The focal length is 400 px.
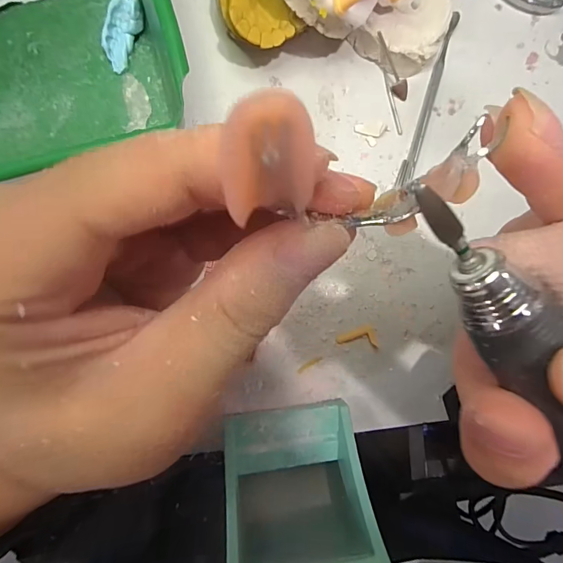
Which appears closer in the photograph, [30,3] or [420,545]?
[30,3]

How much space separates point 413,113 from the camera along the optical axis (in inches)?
10.21

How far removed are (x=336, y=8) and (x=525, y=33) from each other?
16.3 centimetres

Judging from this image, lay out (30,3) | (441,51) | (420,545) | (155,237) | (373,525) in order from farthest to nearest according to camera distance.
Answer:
(420,545), (441,51), (30,3), (373,525), (155,237)

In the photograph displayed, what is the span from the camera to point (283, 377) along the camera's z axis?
25.2 cm

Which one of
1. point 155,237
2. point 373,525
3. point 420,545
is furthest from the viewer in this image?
point 420,545

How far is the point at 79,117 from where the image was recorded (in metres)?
0.235

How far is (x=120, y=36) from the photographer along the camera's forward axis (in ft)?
0.753

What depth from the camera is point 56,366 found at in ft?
0.288

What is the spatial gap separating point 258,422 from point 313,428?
0.110 feet

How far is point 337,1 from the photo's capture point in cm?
20.0

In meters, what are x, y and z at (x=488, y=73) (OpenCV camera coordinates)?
(0.145, -0.146, 0.266)

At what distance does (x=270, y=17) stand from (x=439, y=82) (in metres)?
0.121

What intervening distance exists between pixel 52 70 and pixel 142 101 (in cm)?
5.3

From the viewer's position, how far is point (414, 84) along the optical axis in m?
0.260

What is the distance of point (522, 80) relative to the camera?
0.885 ft

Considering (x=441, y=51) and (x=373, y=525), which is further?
(x=441, y=51)

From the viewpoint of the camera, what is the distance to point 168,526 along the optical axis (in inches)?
14.05

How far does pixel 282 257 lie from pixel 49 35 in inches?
9.71

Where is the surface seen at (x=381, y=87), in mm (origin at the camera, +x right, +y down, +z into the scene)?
(67, -130, 257)

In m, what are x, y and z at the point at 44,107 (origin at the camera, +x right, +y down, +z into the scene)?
(-0.137, -0.101, 0.232)

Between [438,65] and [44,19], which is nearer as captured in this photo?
[44,19]
